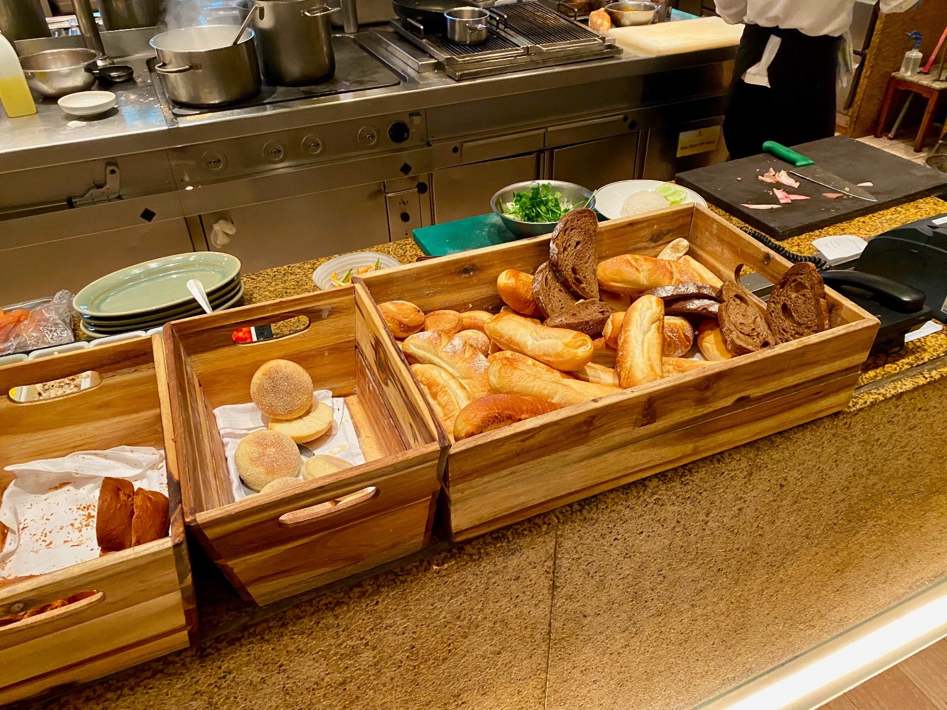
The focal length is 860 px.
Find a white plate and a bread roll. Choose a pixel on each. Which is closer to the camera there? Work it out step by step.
White plate: at (624, 189), depth ≈ 178.3 cm
Bread roll: at (542, 386), depth ≈ 114.6 cm
Comparison: 114.6 < 178.3
Closer to the camera: bread roll
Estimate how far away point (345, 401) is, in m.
1.296
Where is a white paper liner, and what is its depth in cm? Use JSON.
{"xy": [258, 419], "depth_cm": 123.6}
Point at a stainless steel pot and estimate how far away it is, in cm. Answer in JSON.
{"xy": [208, 64], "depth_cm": 234.5}
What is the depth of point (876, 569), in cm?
160.5
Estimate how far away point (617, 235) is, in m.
1.428
